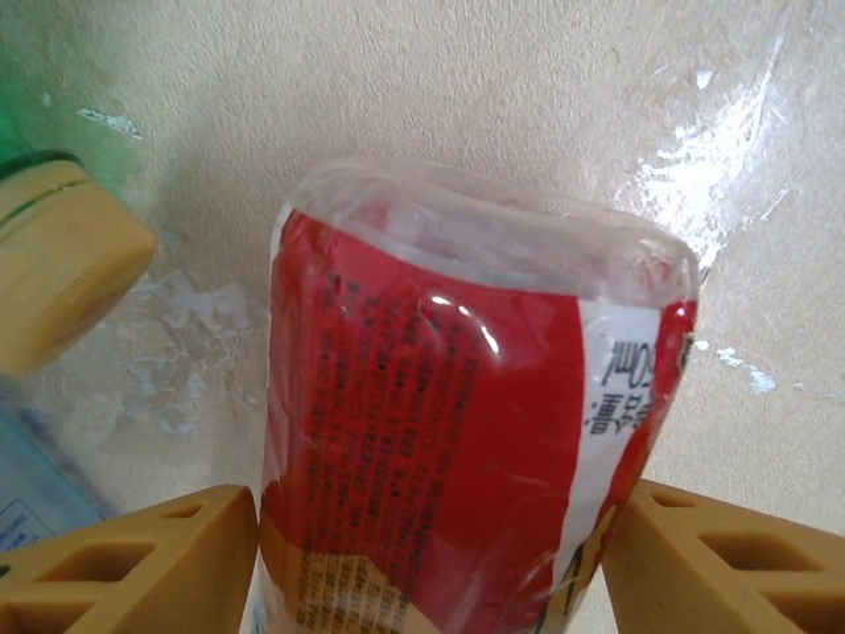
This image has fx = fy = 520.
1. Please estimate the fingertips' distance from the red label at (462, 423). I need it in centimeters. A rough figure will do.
4
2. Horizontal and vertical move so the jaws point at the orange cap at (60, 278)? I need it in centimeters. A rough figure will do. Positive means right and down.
(-5, -5)
